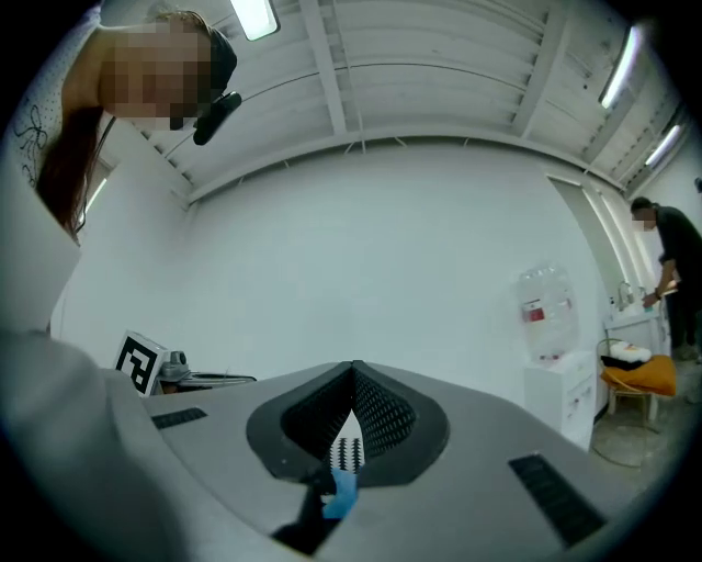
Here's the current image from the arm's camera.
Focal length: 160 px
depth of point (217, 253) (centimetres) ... 115
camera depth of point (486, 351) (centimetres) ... 65
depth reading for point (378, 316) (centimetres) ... 80
